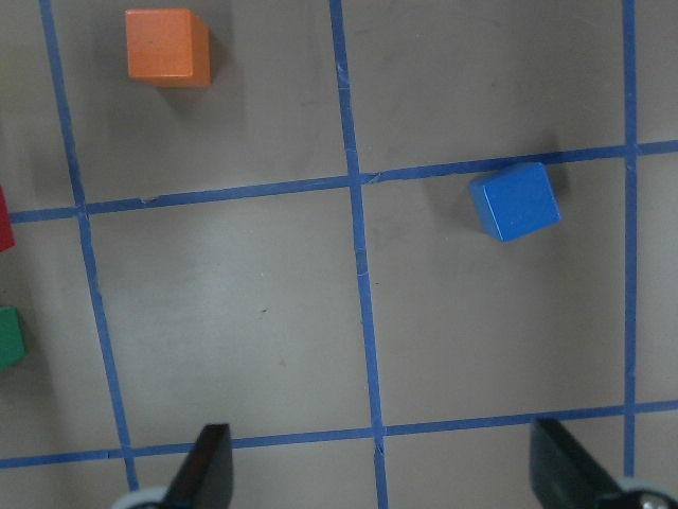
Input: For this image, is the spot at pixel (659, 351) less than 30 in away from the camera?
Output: yes
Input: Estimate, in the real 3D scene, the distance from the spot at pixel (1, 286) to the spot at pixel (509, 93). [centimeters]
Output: 48.5
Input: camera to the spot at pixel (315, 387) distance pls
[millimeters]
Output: 464
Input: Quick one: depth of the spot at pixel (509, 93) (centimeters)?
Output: 41.4
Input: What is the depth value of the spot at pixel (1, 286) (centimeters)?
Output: 45.3
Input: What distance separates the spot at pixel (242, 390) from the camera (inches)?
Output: 18.4
